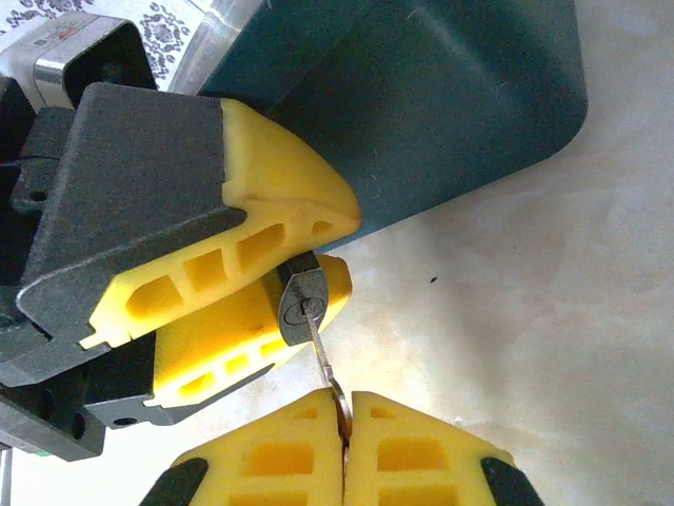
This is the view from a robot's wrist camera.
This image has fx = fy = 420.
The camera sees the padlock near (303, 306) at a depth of 4 inches.
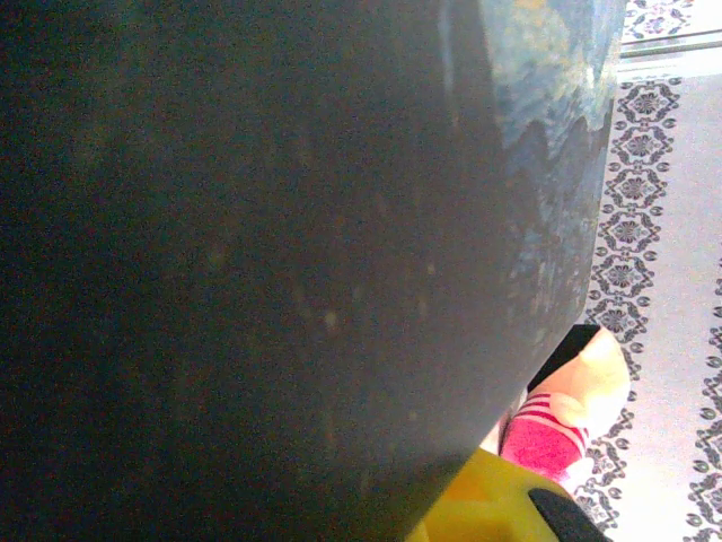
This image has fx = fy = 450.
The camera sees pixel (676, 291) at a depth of 21 inches.
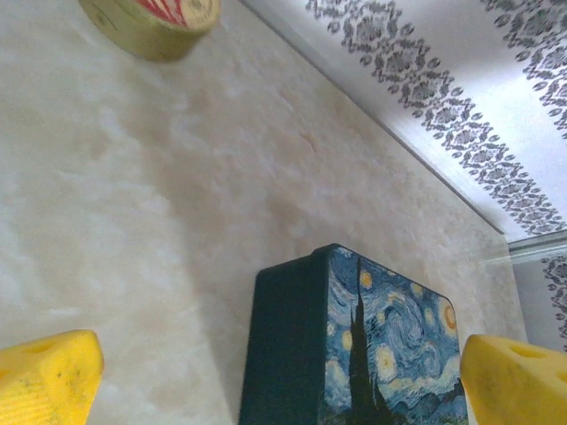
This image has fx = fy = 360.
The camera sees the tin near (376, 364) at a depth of 9 inches.
